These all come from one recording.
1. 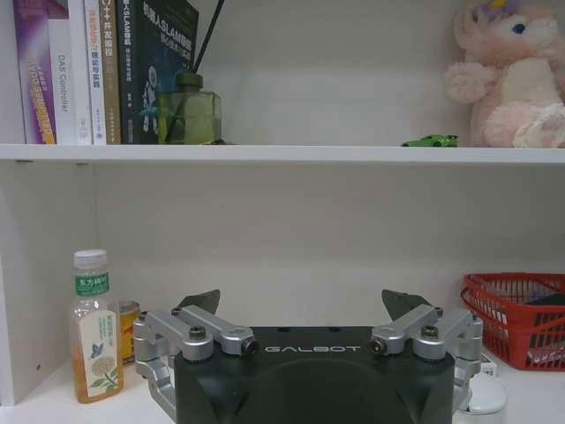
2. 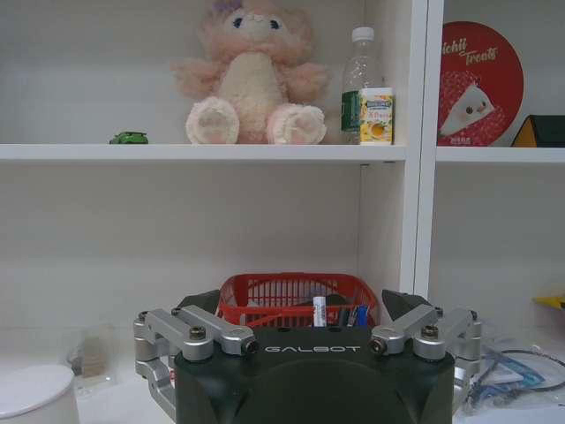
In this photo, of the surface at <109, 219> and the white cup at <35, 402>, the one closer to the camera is the white cup at <35, 402>.
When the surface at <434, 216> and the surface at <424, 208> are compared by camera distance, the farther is the surface at <434, 216>.
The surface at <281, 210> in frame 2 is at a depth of 681 mm.
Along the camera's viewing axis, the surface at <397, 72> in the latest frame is 464 mm out.
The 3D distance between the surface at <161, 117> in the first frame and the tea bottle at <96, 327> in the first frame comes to 317 mm.
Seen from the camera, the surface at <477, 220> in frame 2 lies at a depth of 691 mm.
